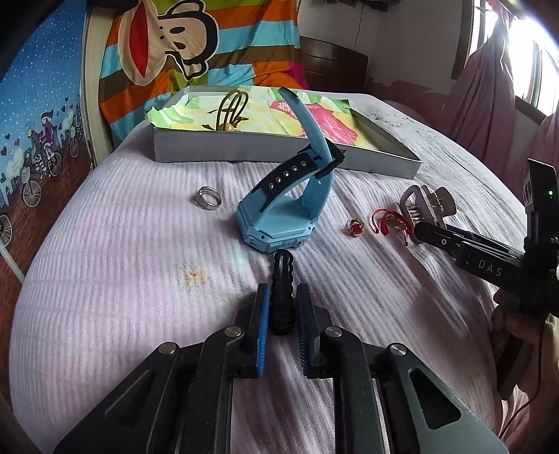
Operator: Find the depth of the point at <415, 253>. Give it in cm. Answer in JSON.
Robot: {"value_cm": 17.0}
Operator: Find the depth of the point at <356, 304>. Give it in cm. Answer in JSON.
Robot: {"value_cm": 11.3}
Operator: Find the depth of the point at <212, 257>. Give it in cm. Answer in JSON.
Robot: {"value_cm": 11.4}
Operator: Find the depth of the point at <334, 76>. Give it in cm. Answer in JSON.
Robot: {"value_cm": 131.8}
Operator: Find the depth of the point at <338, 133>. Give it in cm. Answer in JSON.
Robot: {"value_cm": 32.5}
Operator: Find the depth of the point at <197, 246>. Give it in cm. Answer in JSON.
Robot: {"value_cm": 11.6}
